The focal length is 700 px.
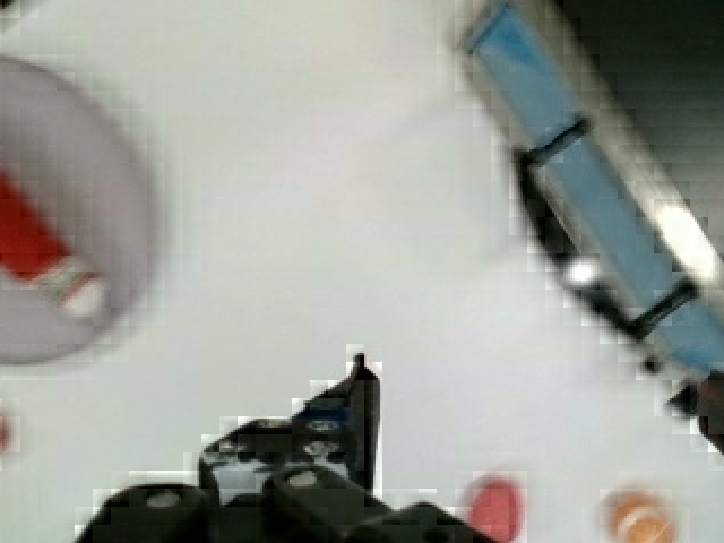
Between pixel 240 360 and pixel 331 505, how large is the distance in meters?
0.406

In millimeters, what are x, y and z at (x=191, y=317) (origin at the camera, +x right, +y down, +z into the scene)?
(-118, 32, 490)

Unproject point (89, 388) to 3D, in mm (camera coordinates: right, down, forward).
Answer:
(-187, 80, 493)

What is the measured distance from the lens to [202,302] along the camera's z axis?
0.490 m

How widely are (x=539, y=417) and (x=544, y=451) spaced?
0.025 m

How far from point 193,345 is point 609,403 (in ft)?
0.977

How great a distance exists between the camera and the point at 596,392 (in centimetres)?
49.4

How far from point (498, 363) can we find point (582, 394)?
6.5 cm

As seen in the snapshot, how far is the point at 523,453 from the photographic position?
1.628 feet

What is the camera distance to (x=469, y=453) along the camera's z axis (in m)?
0.496

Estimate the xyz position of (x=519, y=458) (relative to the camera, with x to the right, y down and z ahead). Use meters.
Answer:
(0.113, 0.134, 0.496)

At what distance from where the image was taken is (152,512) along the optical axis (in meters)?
0.095

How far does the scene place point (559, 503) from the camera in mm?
497

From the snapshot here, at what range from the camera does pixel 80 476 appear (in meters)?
0.497

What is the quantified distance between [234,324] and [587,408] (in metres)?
0.258

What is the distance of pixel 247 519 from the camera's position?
0.337 feet

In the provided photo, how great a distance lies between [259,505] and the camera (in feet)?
0.343

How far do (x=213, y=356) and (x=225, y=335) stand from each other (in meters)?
0.016
